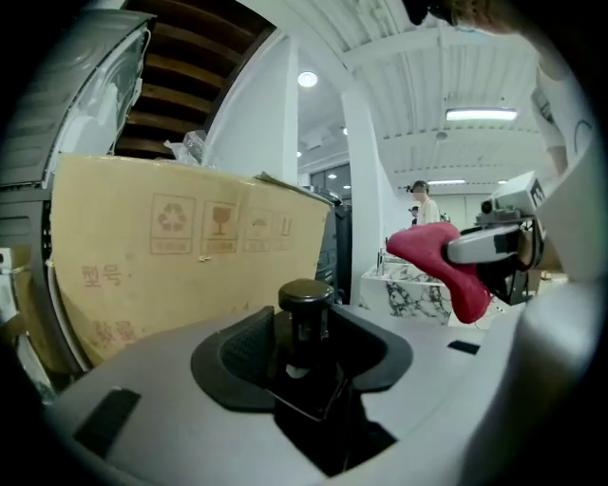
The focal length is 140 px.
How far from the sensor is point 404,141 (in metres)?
2.206

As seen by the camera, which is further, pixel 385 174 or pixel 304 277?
pixel 385 174

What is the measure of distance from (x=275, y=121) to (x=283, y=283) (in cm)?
75.4

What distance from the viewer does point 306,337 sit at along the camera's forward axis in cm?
8.3

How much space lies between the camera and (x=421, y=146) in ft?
7.205

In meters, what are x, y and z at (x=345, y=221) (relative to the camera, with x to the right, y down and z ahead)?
(0.434, -0.162, 1.380)

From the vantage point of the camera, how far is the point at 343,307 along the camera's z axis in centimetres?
8.8

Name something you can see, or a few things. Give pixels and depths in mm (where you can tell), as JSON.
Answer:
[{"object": "black soap dispenser", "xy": [305, 317], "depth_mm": 84}, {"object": "cloth", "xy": [439, 253]}]

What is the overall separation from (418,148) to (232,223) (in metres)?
3.890

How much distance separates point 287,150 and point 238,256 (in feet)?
1.880

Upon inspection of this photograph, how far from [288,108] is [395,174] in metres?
4.382

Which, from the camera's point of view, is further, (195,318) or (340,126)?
(340,126)

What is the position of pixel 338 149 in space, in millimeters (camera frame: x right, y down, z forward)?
(1227, -2941, 4219)

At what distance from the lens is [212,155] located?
11.70 inches

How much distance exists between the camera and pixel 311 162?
5.141m

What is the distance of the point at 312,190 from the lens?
864 millimetres

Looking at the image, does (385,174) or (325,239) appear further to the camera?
(385,174)

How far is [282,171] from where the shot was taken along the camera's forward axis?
1.866 ft
